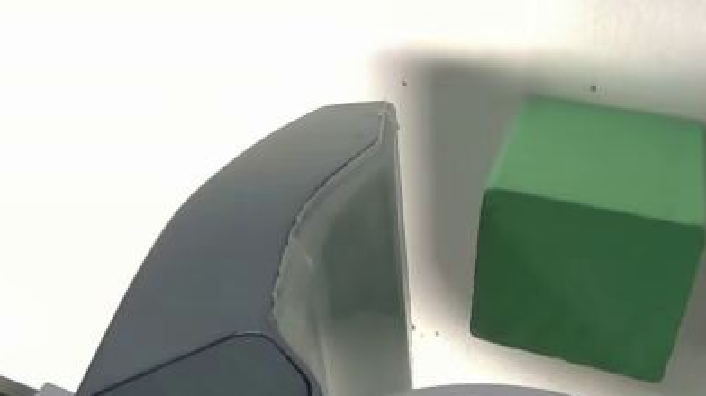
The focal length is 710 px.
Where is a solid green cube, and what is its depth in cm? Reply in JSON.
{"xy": [595, 216], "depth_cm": 12.3}
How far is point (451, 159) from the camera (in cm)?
17.8
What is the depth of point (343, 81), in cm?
17.7
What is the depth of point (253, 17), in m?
0.18
